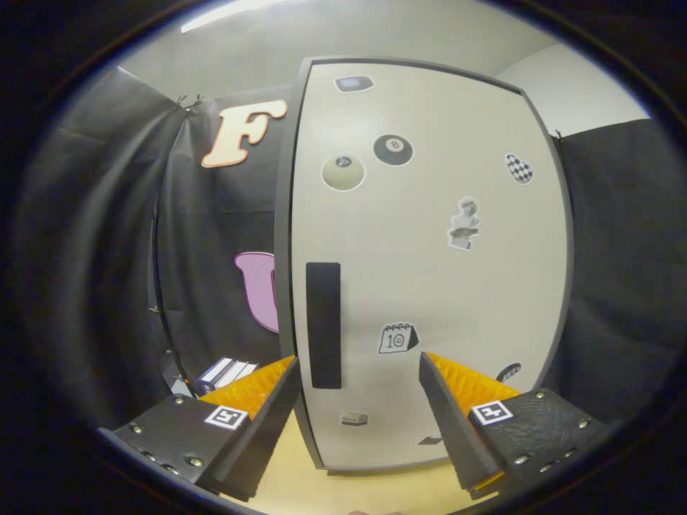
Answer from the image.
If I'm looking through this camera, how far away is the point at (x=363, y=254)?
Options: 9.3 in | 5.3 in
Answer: 9.3 in
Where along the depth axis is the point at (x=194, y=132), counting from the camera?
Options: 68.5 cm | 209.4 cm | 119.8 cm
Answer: 68.5 cm
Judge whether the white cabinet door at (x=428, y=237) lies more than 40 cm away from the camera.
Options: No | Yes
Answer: No
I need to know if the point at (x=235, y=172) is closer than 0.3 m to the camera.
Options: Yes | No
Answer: No
